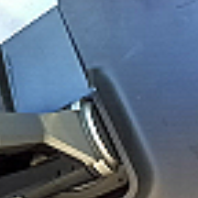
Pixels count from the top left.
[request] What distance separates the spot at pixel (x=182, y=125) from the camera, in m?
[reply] 0.382 m from the camera.
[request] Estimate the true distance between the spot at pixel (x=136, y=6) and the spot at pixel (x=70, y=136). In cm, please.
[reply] They're about 25.6 cm apart.
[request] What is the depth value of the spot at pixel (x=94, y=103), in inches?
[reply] It's roughly 15.3 in from the lens.
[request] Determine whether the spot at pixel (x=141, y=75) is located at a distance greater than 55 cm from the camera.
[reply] no
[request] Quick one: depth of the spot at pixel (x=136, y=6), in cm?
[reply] I'd estimate 42.7 cm.
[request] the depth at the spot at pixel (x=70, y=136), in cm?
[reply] Around 29.3 cm.
